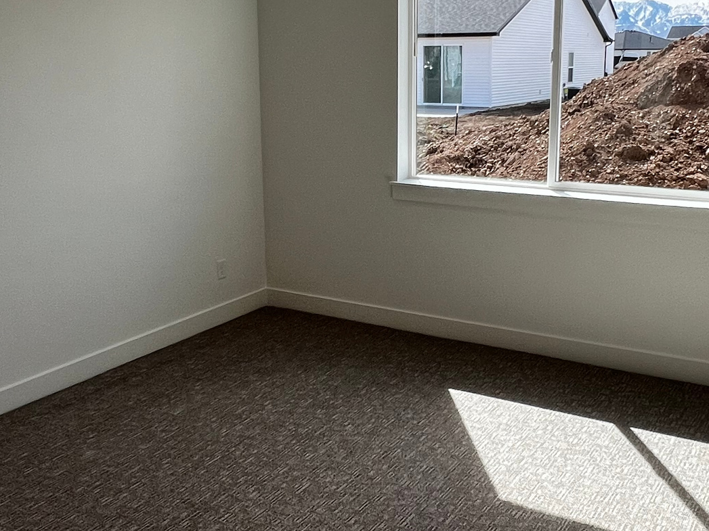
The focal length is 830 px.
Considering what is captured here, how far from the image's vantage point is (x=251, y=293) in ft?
16.2

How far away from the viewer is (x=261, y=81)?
186 inches

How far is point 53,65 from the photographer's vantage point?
361 cm

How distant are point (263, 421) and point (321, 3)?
2.26 meters

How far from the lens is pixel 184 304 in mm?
4494

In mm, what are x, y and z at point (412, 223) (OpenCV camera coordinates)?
(310, -229, 4431)

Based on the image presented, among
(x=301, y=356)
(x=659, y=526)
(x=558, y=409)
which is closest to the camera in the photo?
(x=659, y=526)

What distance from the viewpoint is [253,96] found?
472 centimetres

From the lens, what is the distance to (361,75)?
4.37 m

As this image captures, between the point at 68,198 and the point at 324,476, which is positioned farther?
the point at 68,198

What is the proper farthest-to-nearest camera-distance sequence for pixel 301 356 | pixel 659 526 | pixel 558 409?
pixel 301 356 → pixel 558 409 → pixel 659 526

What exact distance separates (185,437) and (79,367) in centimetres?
86

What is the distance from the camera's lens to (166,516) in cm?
280

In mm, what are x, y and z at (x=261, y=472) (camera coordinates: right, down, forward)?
(-336, 747, 3080)

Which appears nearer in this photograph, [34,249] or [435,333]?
[34,249]

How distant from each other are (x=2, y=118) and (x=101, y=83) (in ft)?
1.78

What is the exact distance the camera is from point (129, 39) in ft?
12.9

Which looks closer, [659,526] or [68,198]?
[659,526]

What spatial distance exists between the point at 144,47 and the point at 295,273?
5.19ft

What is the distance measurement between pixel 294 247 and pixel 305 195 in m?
0.33

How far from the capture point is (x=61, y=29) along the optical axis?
3616 millimetres

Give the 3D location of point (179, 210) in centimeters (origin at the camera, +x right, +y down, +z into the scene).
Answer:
(-91, -30, 436)

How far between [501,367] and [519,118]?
1.25 metres
